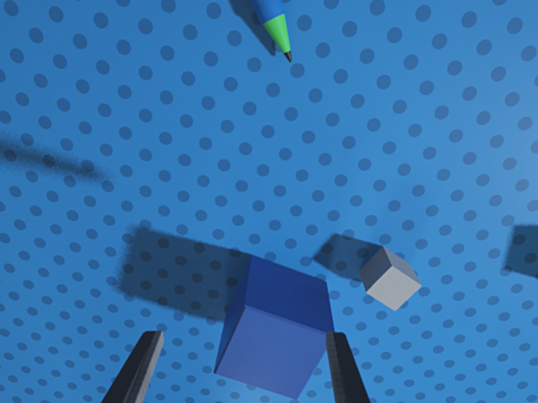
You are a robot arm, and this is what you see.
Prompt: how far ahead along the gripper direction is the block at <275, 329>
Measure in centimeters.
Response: approximately 3.1 centimetres

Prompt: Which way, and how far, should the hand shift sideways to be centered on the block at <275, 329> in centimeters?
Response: right 1.1 centimetres

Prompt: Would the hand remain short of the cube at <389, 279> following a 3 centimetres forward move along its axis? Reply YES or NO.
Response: YES

